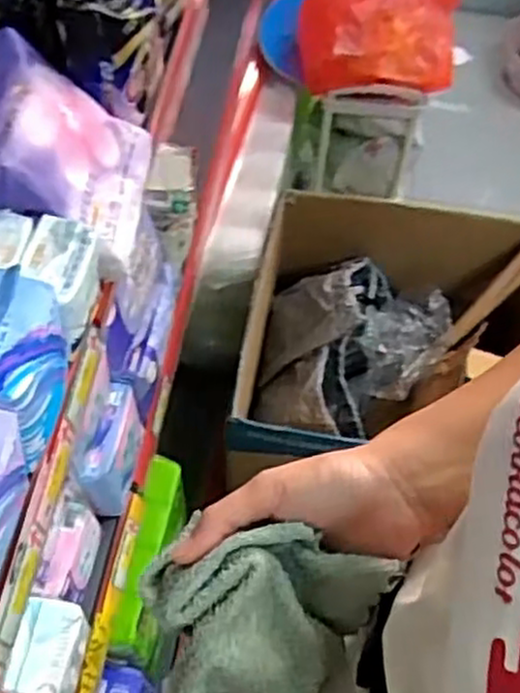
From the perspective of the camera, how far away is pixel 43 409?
54.1cm

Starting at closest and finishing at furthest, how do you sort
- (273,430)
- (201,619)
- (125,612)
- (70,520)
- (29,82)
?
(201,619) < (29,82) < (70,520) < (125,612) < (273,430)

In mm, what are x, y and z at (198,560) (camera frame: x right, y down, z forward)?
(-31, 111, 383)

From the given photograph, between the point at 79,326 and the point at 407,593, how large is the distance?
346mm

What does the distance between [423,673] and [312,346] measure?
96.6 cm

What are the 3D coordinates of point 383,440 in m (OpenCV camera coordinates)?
(0.067, 0.052, 0.407)

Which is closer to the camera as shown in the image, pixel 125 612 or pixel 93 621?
pixel 93 621

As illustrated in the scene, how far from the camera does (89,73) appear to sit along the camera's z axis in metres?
0.682

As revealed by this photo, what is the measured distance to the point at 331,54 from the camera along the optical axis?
1325 mm

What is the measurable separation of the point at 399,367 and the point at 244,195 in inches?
16.03

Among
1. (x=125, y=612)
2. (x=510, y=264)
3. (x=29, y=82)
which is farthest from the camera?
(x=510, y=264)

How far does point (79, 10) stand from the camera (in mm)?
638

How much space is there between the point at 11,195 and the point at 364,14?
36.78 inches

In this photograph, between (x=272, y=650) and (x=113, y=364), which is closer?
(x=272, y=650)

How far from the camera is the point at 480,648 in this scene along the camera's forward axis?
264 millimetres

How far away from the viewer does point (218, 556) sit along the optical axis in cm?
38.1

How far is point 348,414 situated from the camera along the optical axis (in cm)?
136.5

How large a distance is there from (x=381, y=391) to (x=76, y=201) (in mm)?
786

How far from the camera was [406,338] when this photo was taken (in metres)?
1.348

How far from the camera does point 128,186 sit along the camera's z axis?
26.85 inches

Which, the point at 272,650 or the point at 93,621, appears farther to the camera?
the point at 93,621

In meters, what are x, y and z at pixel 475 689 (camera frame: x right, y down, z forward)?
(0.076, 0.122, 0.260)

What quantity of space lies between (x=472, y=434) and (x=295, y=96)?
3.957ft
